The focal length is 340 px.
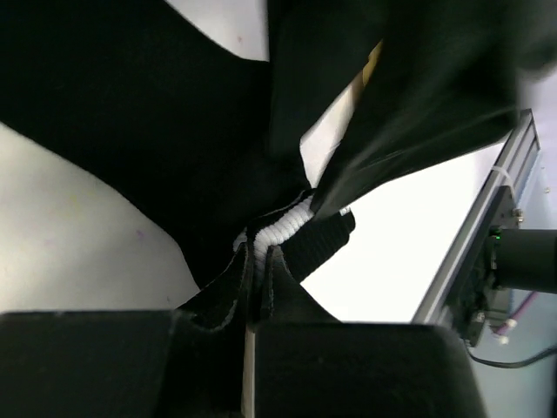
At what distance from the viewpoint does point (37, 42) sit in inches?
4.34

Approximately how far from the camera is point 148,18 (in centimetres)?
13.2

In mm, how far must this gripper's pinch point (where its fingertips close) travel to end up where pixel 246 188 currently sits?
30

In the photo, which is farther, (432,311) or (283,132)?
(432,311)

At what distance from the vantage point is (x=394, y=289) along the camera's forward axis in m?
0.26

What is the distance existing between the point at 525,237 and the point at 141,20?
1.234 feet

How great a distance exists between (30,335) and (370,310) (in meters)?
0.23

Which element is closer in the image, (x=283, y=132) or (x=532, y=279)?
(x=283, y=132)

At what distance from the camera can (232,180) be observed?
15.5 cm

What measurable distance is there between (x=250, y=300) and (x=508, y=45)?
0.08 meters

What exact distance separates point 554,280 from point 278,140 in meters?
0.32

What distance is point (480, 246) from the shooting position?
1.115 feet

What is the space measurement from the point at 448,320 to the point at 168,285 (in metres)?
0.27

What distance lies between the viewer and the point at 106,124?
124 mm

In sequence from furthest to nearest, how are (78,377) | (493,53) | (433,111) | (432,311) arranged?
1. (432,311)
2. (433,111)
3. (493,53)
4. (78,377)

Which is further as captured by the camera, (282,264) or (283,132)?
(283,132)

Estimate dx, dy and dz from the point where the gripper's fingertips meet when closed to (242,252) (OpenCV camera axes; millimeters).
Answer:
(-7, -2, -21)

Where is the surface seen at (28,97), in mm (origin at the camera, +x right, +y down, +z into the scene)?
(-81, -37, 109)

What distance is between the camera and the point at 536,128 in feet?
1.73

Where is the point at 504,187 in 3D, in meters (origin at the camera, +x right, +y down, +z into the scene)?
(0.275, -0.028, 0.408)

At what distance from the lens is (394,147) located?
0.363 ft

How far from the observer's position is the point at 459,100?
0.10m

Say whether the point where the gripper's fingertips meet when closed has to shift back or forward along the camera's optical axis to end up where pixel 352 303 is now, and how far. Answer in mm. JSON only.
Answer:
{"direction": "forward", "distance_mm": 74}

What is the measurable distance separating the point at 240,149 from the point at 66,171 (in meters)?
0.07

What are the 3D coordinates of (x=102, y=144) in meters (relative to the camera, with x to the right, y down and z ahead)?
(-0.064, -0.024, 0.124)

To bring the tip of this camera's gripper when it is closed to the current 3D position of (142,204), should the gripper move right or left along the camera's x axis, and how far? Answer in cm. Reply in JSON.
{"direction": "left", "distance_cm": 4.7}

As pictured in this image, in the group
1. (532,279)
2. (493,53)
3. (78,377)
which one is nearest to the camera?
(78,377)
